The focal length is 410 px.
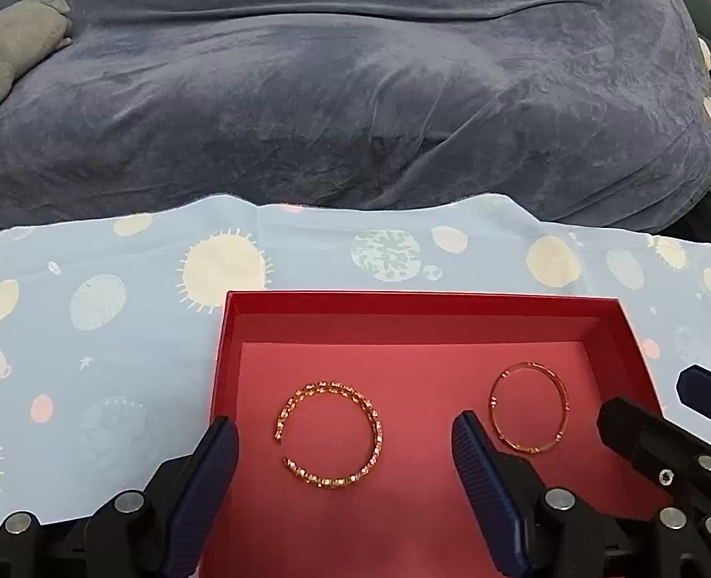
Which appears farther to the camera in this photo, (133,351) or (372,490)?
(133,351)

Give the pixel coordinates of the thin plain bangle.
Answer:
[530,406]

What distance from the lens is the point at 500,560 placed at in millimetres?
69

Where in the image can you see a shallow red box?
(235, 344)

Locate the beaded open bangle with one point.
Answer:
(330,435)

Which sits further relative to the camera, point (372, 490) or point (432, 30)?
point (432, 30)

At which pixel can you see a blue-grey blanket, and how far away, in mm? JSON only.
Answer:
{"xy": [342, 42], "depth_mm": 691}

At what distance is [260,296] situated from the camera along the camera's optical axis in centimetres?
21.1

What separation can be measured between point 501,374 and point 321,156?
0.56 metres

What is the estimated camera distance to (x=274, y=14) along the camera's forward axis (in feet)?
2.65

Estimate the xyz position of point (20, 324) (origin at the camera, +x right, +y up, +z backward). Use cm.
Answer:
(-24.6, -2.2, -23.0)

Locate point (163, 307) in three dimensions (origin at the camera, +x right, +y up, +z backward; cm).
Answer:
(-12.7, -1.1, -25.4)

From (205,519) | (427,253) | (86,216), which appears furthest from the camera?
(86,216)

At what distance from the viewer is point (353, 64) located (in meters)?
0.65

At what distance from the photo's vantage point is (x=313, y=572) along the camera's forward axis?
0.539 feet

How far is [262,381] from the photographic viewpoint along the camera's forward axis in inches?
8.94

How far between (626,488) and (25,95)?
104.0cm

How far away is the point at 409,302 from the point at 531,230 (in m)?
0.17

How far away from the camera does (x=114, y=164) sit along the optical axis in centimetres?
62.5

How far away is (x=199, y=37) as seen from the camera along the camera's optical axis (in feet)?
2.34

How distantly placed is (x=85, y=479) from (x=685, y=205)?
129.8cm
